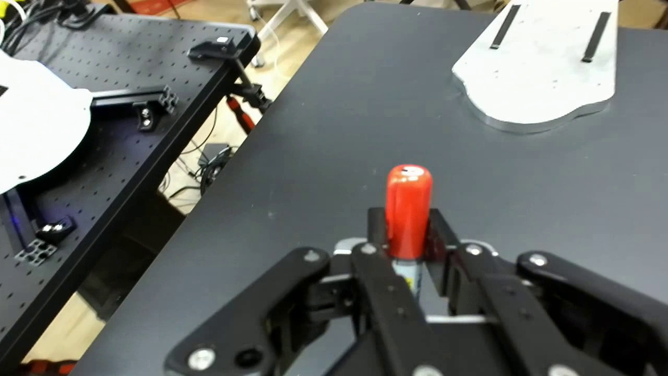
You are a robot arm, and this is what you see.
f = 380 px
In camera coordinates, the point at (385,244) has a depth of 136 mm.
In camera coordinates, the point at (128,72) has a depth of 651 mm.
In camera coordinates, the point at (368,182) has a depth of 492 mm.
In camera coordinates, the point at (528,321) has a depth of 86 mm.
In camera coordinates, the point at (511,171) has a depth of 448 mm.
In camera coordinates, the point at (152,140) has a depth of 541 mm.
